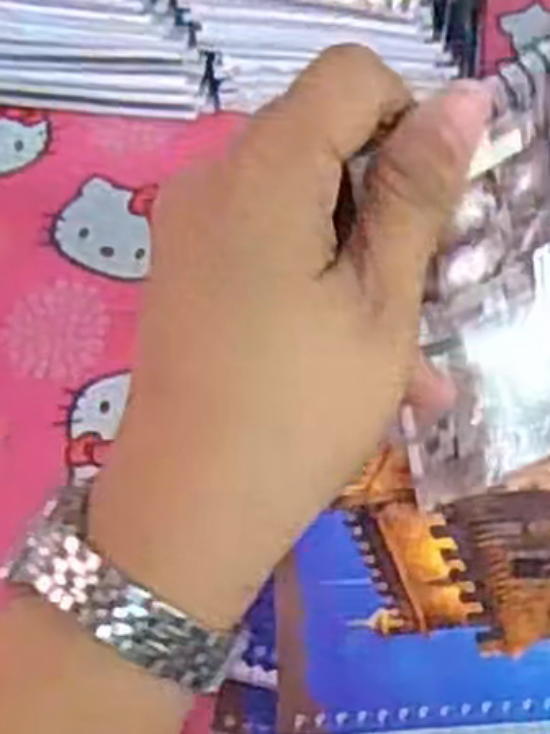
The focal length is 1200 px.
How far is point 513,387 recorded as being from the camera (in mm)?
368

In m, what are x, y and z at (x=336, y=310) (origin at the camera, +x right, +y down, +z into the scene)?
(0.014, -0.012, 0.266)

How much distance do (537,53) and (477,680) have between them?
0.185 metres

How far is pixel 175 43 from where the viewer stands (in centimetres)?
77.1

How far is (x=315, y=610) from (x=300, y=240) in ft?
0.497

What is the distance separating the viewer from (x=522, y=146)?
1.011 ft

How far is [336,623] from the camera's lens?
37.6 centimetres

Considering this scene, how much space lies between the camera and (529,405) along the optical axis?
377 millimetres

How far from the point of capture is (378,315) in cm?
27.1

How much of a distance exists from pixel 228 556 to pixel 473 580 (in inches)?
5.54

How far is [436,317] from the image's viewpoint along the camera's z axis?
0.332 metres

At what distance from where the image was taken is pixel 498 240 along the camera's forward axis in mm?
323

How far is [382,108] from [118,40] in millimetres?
517

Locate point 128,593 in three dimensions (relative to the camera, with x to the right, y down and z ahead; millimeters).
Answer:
(-32, 50, 262)

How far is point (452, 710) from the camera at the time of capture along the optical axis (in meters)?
0.357

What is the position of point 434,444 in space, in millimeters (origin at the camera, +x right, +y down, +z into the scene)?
(50, 24, 371)
